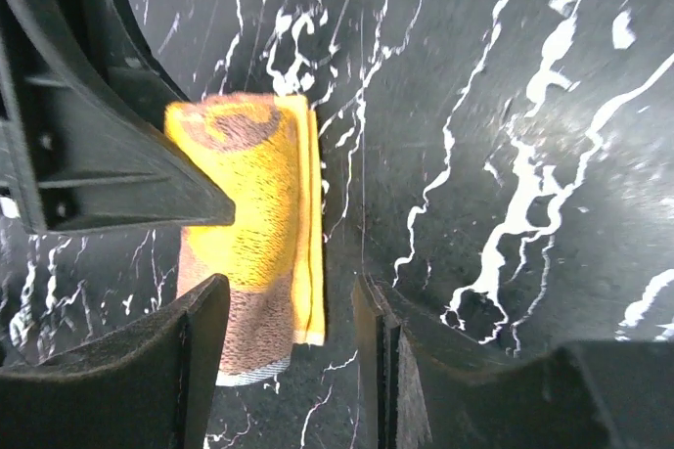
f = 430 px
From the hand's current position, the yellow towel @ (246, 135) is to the left.
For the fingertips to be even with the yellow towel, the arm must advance 6.0 cm.
